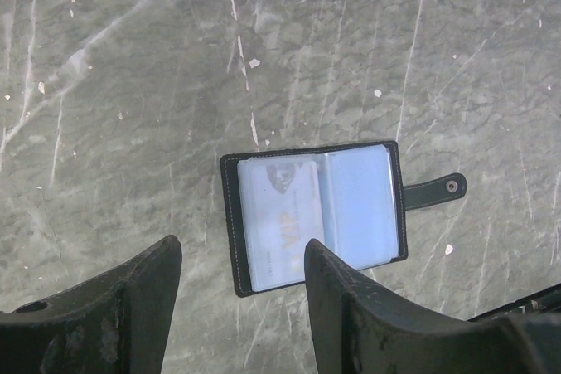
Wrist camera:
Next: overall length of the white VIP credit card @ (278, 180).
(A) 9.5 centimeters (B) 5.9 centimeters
A
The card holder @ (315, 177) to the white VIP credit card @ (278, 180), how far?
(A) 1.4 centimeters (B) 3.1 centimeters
B
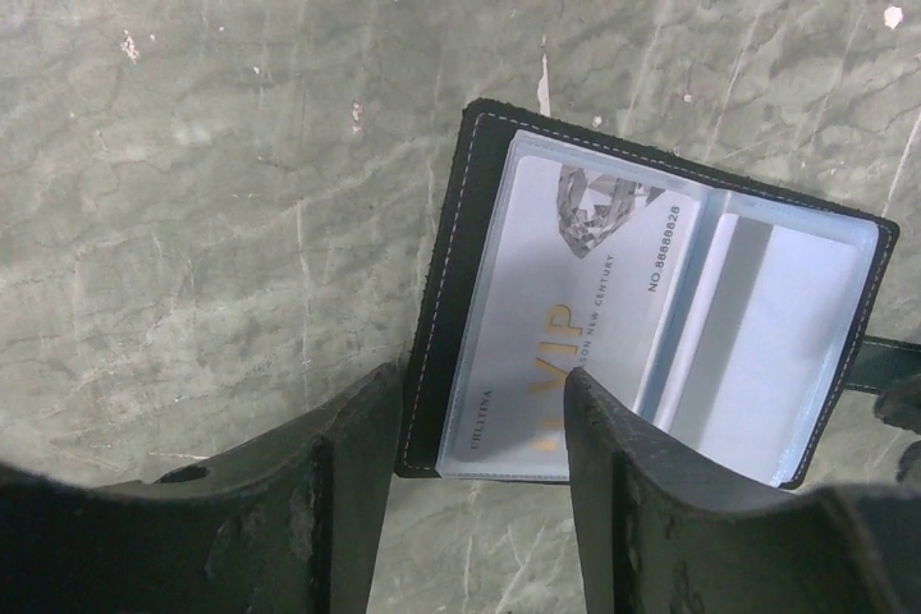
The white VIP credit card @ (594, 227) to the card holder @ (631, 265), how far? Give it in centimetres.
1.6 centimeters
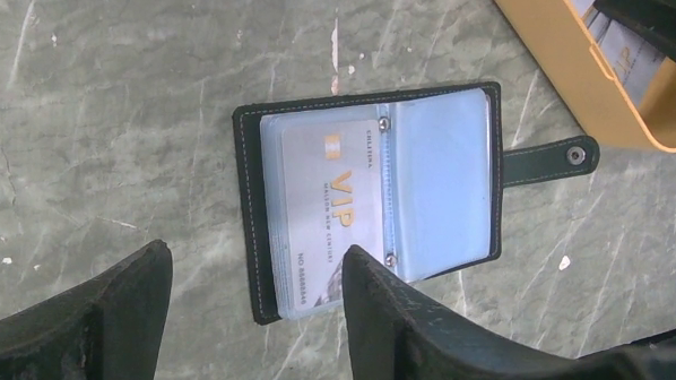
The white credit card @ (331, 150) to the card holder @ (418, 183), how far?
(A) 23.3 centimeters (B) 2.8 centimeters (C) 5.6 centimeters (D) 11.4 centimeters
C
